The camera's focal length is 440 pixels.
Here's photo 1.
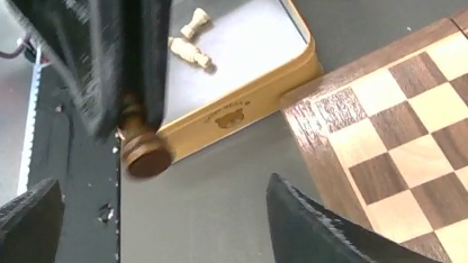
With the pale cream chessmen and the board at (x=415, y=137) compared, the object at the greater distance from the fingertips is the pale cream chessmen.
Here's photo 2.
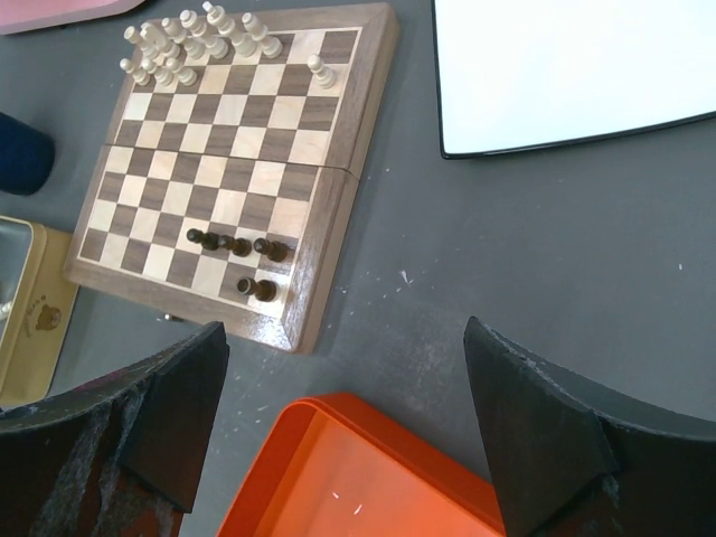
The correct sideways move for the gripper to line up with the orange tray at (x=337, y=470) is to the left.
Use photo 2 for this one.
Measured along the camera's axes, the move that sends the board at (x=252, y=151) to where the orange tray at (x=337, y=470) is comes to 0.074 meters right, 0.244 meters down and 0.056 meters back.
